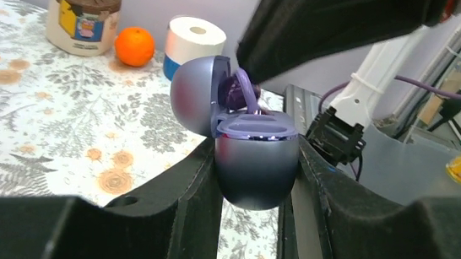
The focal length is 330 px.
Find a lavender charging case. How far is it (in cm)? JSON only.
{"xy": [257, 145], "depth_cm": 9.6}
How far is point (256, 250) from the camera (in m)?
0.437
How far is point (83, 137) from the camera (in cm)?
48.0
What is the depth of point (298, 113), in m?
0.748
